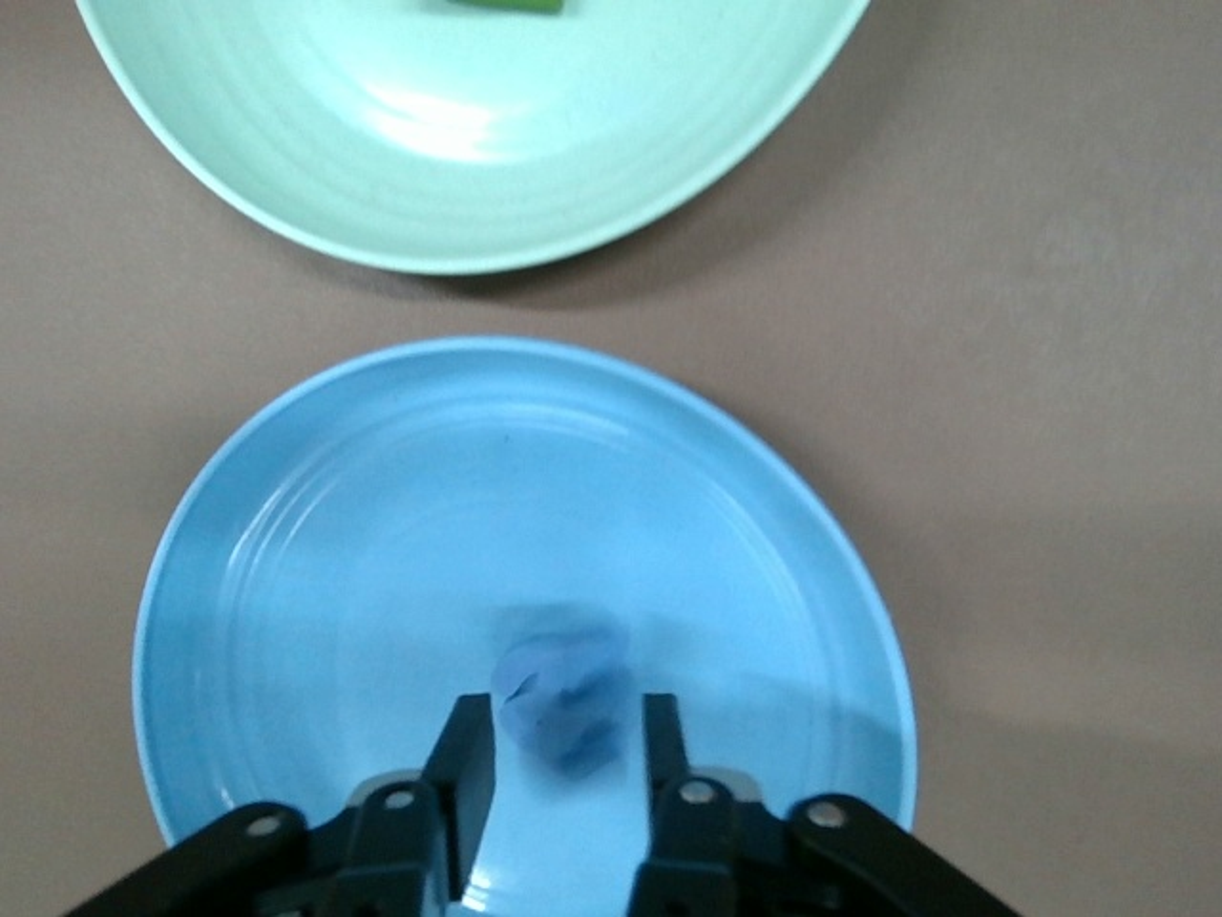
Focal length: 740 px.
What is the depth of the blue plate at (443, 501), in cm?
18.1
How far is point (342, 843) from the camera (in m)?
0.111
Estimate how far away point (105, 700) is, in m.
0.228
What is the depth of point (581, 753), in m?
0.189
